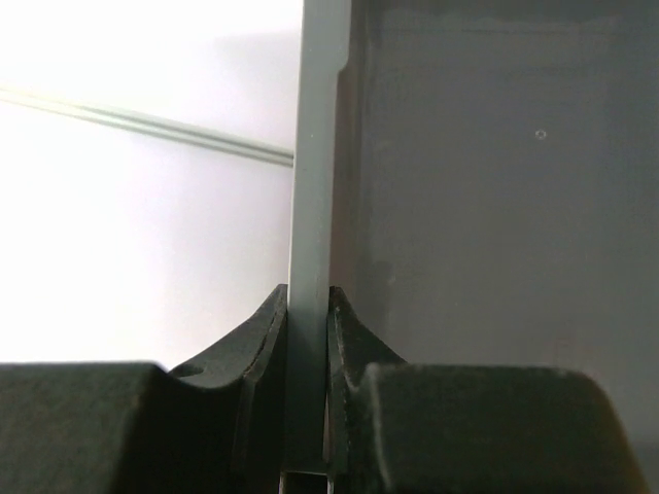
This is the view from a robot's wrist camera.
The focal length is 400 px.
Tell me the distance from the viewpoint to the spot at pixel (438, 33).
221 millimeters

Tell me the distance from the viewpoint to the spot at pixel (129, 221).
772 millimeters

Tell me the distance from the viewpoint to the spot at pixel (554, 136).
218 millimeters

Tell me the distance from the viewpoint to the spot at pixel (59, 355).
700 millimeters

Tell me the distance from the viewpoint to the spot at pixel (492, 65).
218 millimeters

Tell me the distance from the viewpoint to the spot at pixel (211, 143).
833 millimeters

